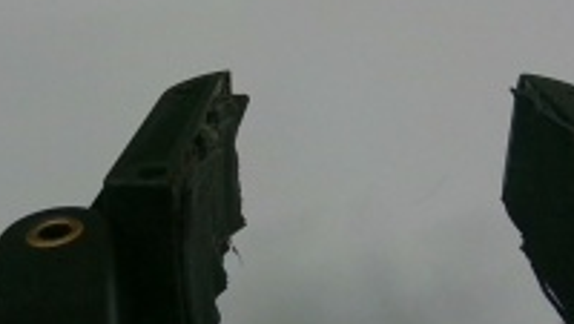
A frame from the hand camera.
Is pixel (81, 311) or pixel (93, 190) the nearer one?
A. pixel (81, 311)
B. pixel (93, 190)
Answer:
A
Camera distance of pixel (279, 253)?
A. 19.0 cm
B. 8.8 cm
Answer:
A
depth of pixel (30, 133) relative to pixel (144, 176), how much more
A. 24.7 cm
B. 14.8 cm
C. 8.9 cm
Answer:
B
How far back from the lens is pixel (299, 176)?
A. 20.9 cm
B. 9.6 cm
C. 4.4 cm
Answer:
A
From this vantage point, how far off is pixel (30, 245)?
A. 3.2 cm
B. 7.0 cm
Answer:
B
